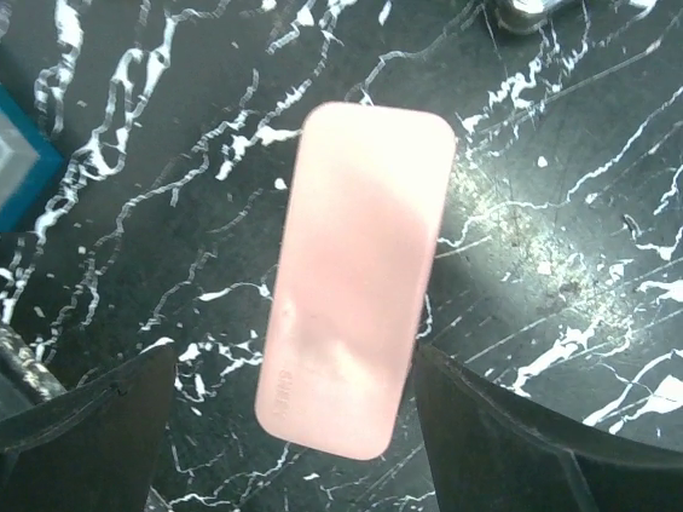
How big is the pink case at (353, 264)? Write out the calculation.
Real span ≈ 16.1 cm
Edge pixels: (318, 449), (384, 108)
Span in pixels = √((384 − 318)² + (449 − 108)²) = 347 px
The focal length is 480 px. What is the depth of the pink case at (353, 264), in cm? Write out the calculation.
Distance from the camera = focal length × real span / span in pixels = 480 × 16.1 / 347 = 22.3 cm
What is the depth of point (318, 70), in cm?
23.7
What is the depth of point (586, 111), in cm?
20.9
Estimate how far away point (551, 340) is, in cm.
22.6
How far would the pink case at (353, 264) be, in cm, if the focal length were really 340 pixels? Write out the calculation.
Distance from the camera = focal length × real span / span in pixels = 340 × 16.1 / 347 = 15.8 cm
